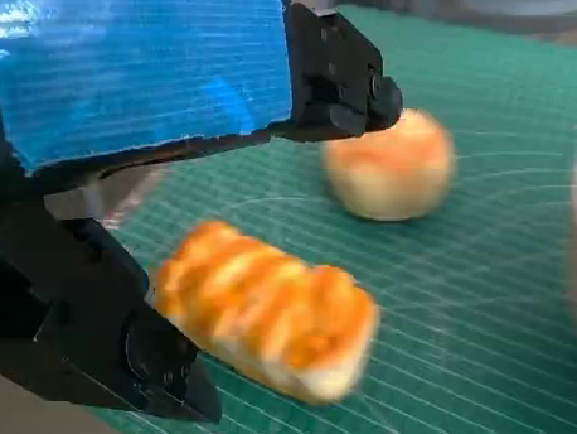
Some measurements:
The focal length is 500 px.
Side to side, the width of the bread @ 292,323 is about six centimetres.
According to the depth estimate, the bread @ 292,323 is twenty-one centimetres from the camera.
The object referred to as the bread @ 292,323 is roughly eleven centimetres long.
